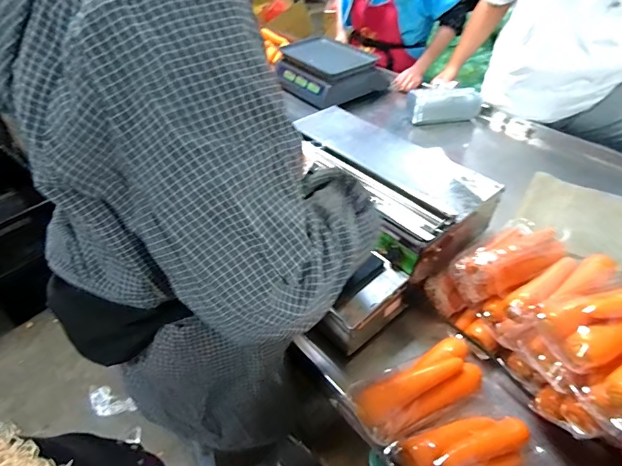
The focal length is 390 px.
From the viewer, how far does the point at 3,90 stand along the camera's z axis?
342mm

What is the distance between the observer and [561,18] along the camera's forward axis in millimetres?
1023

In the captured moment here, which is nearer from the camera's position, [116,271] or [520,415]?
[116,271]

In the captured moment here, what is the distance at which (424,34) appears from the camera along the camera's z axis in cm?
143.4

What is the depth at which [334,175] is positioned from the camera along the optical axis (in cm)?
48.2

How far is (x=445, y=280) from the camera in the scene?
70.9 centimetres

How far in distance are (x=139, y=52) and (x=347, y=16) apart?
1452 millimetres

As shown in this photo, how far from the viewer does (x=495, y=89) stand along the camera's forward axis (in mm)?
1243

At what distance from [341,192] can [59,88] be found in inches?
11.86

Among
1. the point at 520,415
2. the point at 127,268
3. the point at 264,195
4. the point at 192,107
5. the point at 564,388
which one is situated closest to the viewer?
the point at 192,107

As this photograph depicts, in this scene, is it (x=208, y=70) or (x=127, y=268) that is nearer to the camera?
(x=208, y=70)

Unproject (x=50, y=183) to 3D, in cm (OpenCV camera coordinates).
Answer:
(-21.8, -4.2, 32.5)

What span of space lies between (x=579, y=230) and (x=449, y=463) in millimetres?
712

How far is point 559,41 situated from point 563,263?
739 mm

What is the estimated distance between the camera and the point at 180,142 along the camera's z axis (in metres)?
0.279

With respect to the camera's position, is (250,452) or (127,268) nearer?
(127,268)

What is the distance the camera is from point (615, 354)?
49.2 cm

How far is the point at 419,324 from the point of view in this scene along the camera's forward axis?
0.747 meters

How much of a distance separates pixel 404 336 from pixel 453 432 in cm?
22.9

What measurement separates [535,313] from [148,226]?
20.04 inches

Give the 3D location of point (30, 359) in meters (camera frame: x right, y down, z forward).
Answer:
(-1.070, 0.482, 1.481)

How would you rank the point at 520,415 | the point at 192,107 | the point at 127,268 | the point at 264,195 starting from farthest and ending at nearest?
the point at 520,415 → the point at 127,268 → the point at 264,195 → the point at 192,107

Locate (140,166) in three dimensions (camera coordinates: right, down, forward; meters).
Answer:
(-0.126, -0.049, 0.288)
